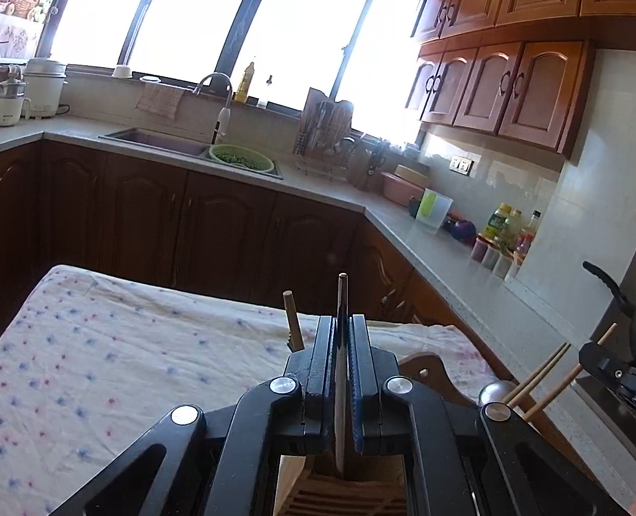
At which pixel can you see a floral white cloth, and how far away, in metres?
(95, 358), 0.298 metres

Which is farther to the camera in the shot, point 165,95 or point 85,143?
point 165,95

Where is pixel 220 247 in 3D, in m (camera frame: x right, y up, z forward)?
(-0.395, 0.039, 1.257)

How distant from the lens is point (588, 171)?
64.2cm

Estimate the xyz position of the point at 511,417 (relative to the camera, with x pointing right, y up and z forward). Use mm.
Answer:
(46, -40, 60)

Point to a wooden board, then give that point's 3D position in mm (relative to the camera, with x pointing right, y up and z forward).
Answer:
(430, 369), at (80, -81, 210)

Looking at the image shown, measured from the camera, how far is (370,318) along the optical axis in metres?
1.068

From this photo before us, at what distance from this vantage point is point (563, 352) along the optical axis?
18.7cm

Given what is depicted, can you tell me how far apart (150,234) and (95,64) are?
129.0 centimetres

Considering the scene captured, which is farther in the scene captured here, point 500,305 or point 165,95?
point 165,95

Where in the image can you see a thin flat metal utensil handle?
(340, 400)

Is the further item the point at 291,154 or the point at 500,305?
the point at 291,154

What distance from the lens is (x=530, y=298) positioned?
0.800 meters

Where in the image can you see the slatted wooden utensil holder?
(348, 498)

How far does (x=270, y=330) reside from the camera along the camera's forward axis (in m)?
0.467

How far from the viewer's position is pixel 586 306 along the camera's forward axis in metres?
0.609

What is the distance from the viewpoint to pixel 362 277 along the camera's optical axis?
119.0 cm

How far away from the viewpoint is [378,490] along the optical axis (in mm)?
169

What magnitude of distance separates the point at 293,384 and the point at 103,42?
2224mm

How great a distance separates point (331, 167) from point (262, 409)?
1605 millimetres

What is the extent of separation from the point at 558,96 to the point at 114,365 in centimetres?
123.3
